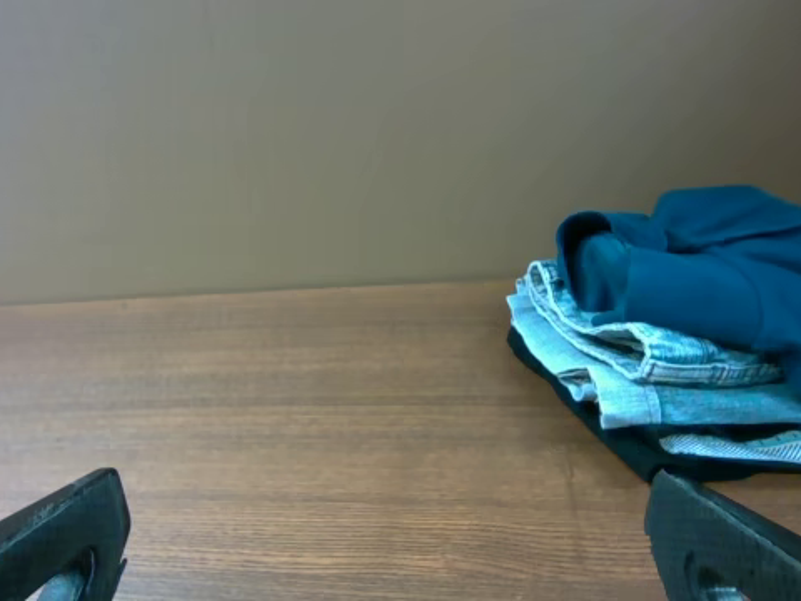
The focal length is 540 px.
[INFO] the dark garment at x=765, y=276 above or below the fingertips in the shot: above
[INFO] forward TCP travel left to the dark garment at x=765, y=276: 9.1 in
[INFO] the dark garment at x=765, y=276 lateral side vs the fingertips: right
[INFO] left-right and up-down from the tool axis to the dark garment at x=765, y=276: right 8.6 in / down 2.0 in
